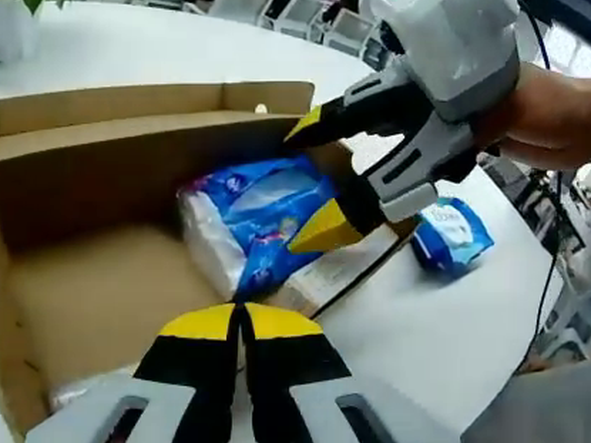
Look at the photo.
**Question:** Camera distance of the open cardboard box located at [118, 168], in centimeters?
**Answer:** 17.8 centimeters

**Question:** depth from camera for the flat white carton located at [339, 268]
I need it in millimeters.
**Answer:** 201 millimeters

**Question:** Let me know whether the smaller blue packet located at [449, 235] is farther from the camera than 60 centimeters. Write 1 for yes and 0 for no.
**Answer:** 0

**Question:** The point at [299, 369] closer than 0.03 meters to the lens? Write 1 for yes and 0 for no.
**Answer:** 0

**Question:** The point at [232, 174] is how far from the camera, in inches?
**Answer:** 9.3 inches

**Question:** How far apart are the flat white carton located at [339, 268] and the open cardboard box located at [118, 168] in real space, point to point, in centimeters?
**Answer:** 16.5 centimeters

